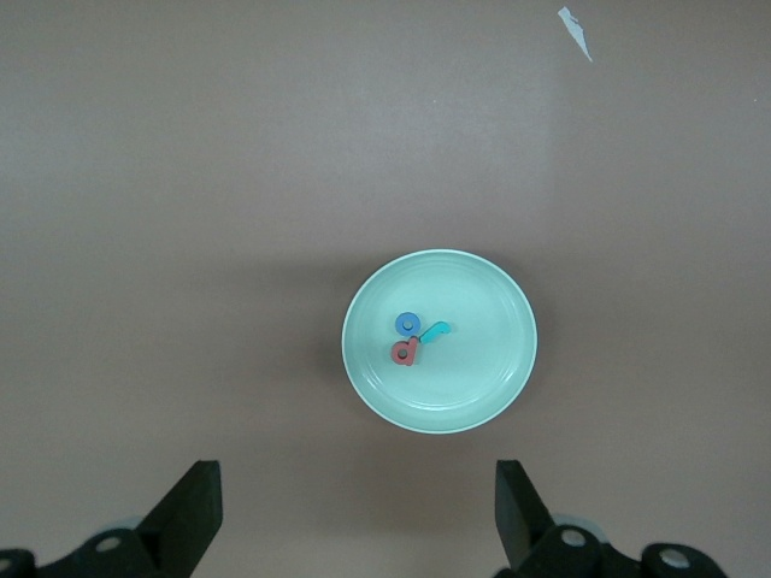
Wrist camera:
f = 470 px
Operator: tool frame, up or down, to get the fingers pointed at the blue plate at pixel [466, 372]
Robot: Down.
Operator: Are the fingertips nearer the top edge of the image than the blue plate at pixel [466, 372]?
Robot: No.
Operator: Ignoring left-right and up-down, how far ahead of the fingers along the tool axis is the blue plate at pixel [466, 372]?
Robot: 33.4cm.
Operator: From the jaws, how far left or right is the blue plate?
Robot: 9.3cm right.
